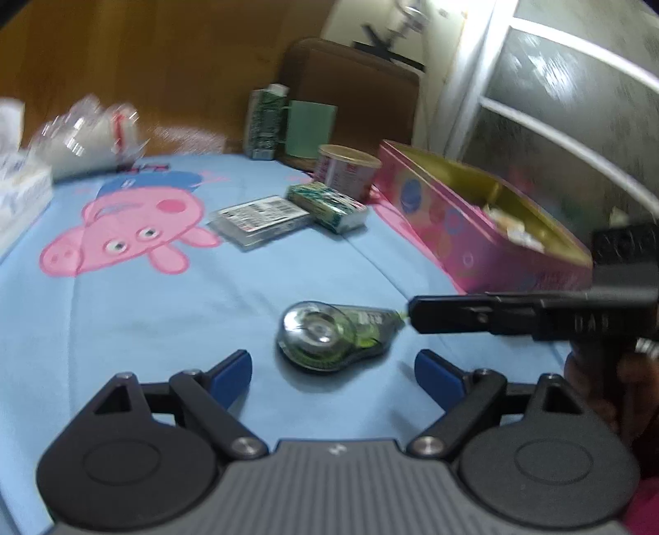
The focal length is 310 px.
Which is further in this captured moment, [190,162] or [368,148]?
[368,148]

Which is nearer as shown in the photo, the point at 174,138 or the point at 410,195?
the point at 410,195

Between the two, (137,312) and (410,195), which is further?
(410,195)

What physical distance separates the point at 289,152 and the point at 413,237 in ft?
0.98

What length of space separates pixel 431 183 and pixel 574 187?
19.86 inches

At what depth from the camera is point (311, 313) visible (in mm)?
169

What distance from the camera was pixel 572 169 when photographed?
530mm

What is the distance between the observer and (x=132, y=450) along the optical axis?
0.05 metres

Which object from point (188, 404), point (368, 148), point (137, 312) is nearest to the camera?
point (188, 404)

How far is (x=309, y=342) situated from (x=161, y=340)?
0.283 feet

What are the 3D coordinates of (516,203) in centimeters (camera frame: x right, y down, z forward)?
(36.4, -16.0, 53.4)

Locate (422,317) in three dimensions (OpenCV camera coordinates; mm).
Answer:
(51, 21, 178)

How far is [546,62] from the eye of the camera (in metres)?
0.48

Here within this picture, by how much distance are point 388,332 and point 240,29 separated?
1.682 ft

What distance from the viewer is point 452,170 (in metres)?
0.54

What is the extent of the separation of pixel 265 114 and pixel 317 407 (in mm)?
449

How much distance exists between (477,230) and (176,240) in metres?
0.27

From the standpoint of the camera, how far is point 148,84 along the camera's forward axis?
1.112 feet

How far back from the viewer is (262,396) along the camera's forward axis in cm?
14.7

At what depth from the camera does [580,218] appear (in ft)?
1.79

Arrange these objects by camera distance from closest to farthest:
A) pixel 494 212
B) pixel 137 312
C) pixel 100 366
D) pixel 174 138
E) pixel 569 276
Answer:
pixel 100 366 < pixel 137 312 < pixel 569 276 < pixel 174 138 < pixel 494 212

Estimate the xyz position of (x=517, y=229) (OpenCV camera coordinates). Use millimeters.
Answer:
(310, -91, 459)

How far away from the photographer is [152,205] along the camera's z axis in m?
0.26
